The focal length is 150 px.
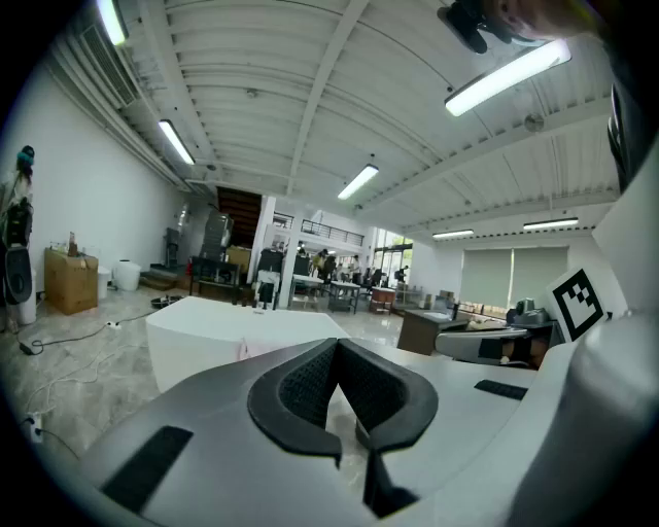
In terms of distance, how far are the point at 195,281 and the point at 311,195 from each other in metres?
3.511

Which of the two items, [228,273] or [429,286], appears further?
[429,286]

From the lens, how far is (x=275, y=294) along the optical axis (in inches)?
124.30

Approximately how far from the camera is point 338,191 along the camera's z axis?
11.587 feet

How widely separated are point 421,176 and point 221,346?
3177mm

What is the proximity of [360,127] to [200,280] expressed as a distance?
4.120 m

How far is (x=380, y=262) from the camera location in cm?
599.7

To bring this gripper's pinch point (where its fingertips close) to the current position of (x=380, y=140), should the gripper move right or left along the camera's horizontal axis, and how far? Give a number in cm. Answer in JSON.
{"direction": "right", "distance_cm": 60.3}

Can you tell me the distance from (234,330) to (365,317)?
141.03 inches

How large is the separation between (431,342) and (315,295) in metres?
3.198

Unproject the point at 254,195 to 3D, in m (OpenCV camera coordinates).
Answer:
(-2.336, -1.945, 3.969)

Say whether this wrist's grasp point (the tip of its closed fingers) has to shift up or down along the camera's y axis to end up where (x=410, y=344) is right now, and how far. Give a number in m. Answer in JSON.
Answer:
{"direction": "down", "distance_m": 0.884}

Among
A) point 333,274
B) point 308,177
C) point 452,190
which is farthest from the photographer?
point 333,274

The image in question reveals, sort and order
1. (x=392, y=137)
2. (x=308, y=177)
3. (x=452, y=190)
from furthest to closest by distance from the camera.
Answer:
(x=308, y=177) → (x=452, y=190) → (x=392, y=137)

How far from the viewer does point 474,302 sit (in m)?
4.106

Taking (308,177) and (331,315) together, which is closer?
(308,177)

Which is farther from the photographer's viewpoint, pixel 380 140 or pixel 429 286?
pixel 429 286

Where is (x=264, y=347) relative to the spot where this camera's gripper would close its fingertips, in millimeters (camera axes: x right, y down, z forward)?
(-440, 458, 708)

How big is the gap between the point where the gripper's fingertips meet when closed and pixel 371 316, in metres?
4.443

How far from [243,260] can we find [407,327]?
3633mm

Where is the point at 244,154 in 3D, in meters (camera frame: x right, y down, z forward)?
(-1.757, -2.071, 2.378)

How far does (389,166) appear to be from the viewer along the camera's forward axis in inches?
89.71

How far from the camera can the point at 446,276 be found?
489.8 centimetres

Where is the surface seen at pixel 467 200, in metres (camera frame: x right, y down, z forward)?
(2.720, -1.291, 2.516)

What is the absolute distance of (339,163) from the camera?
2.453 meters

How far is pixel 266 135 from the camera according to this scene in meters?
1.896

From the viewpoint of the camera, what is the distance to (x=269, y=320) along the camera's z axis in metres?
1.353
